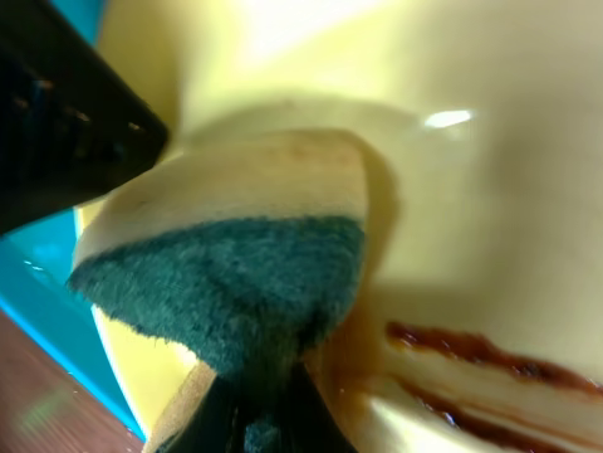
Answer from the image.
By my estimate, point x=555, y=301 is 7.7 cm from the camera.
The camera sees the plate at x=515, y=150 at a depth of 7.4 cm.
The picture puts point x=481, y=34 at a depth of 7.1 cm.
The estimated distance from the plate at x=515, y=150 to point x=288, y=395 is 5.7 cm.
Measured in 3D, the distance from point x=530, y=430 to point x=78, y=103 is 10.8 cm.
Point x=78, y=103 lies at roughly 7.1 cm from the camera.
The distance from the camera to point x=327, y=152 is 8.1 cm.
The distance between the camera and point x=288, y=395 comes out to 7.0 cm.
